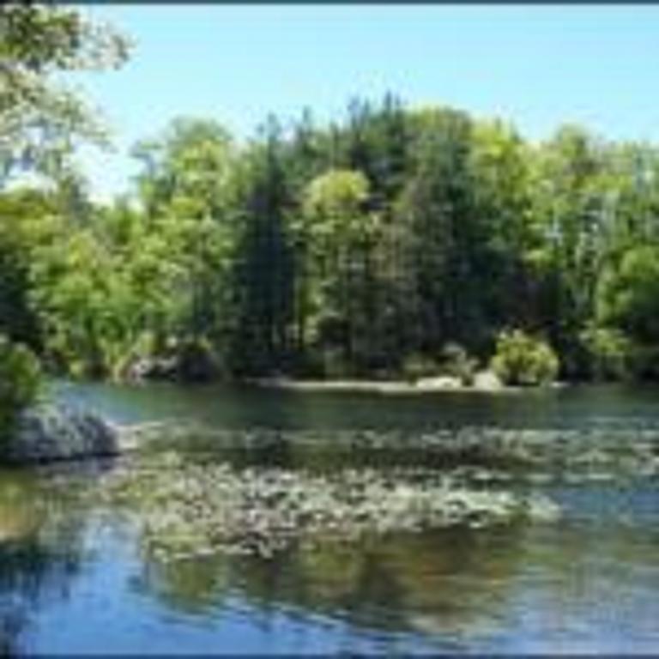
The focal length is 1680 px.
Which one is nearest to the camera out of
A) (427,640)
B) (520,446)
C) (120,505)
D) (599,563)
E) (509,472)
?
(427,640)

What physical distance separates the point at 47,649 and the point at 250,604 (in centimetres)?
453

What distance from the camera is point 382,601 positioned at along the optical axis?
29047 millimetres

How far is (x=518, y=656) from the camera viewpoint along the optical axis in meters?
25.0

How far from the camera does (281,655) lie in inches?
984

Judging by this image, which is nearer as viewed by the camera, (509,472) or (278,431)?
(509,472)

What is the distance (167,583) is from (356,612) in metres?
4.31

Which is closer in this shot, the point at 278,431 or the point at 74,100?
the point at 74,100

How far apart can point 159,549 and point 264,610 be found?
6.82m

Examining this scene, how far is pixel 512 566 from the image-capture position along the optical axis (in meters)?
33.2

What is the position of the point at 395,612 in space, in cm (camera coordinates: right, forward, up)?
(110, 2822, -475)

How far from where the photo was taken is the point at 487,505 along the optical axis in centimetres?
4284

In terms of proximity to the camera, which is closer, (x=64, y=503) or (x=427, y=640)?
(x=427, y=640)

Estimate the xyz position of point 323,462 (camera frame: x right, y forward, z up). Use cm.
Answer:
(-21, 5356, -425)

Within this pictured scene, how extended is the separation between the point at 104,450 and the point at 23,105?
20.4 metres

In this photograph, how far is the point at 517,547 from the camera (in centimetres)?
3575

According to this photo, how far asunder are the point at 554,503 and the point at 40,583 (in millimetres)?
17451

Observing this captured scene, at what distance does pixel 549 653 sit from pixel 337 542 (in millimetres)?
10845

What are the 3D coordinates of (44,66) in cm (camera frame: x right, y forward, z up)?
(-532, 3133, 491)

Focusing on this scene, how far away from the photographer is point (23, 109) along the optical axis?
121 ft

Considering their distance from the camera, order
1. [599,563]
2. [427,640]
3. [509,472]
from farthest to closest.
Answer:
[509,472] > [599,563] > [427,640]

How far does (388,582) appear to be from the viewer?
31.1 meters

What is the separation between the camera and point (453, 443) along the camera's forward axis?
62344mm
